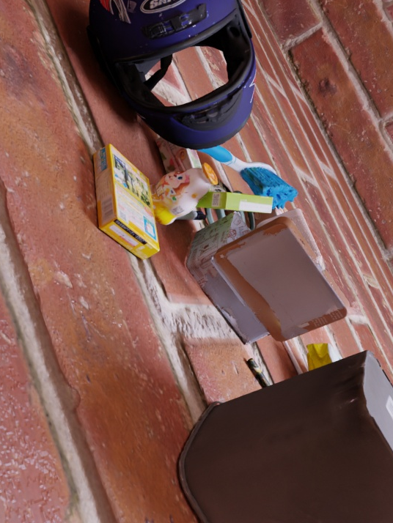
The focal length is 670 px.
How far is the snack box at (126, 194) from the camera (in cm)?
87.9
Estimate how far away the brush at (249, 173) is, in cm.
120.4
